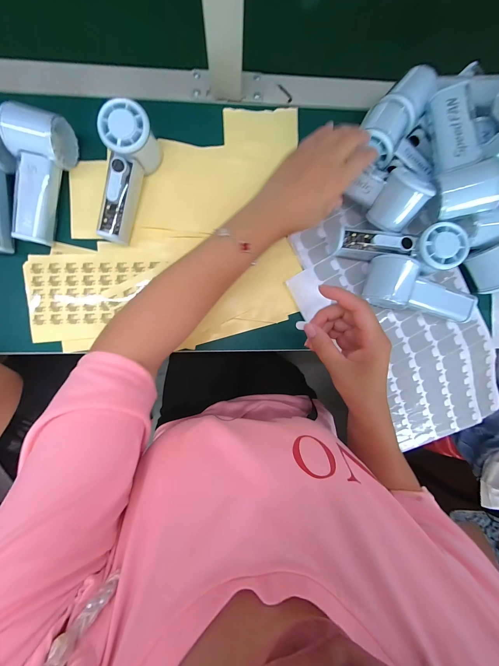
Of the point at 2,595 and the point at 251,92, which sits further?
the point at 251,92

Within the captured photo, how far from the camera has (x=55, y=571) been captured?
0.471ft

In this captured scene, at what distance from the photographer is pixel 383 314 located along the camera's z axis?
354 mm

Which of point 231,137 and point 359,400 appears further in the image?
point 231,137

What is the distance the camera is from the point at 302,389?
0.519m

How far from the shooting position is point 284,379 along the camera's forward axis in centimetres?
52.5

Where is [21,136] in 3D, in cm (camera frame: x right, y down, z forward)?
(-27.0, -23.3, 29.1)

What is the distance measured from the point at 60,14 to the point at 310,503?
1.054 metres

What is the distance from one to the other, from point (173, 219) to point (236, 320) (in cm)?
17.0

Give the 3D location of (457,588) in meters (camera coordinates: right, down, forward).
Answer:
(0.139, 0.170, 0.164)

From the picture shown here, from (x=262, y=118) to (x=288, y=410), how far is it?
45.0 cm

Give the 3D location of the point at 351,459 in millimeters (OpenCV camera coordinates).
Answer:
(102, 126, 244)

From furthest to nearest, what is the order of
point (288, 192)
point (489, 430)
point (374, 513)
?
point (489, 430)
point (288, 192)
point (374, 513)

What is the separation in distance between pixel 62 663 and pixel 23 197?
16.52 inches

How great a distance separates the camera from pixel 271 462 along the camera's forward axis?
0.768 feet

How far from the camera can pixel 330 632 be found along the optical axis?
149mm

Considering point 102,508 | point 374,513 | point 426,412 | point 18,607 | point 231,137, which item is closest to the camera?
point 18,607

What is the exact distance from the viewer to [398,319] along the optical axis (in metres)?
0.359

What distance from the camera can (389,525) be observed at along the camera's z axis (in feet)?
0.628

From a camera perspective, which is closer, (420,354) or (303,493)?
(303,493)

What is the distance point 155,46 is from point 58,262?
0.715 meters

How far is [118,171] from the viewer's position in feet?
0.974

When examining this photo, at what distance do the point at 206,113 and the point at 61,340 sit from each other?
14.69 inches
